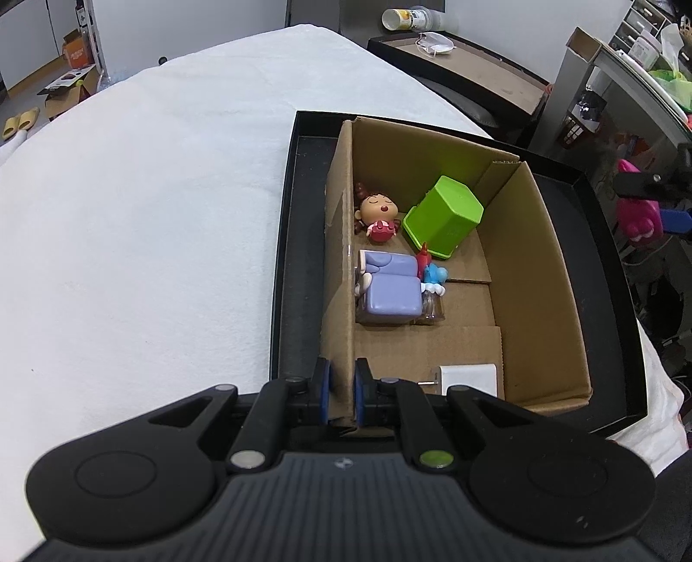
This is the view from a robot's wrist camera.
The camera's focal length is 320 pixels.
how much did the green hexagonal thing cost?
Can't tell its price from a photo.
The spot at (487, 83) is how far from the white cloth at pixel (152, 216) (millimetres)? A rough figure will do. Say it as you would aloud.
Six hundred fifty-eight millimetres.
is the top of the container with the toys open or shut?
It's open, so the toys inside are visible.
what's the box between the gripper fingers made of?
brown cardboard
